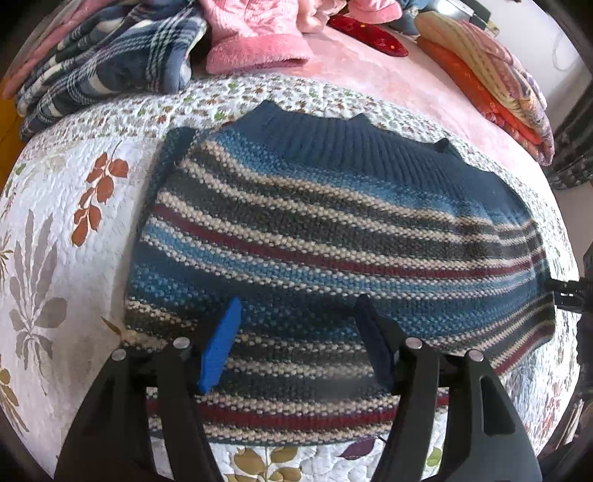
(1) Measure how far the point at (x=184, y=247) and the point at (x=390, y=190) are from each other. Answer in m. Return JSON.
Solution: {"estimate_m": 0.149}
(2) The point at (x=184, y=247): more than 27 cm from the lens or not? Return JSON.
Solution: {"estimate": false}
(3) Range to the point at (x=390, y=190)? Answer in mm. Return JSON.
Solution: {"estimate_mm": 160}
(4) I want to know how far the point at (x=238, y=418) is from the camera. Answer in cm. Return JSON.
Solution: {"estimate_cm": 9.5}
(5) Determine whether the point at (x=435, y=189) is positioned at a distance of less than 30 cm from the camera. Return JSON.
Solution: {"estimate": true}
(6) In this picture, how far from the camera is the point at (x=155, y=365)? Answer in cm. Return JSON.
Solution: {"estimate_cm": 6.4}
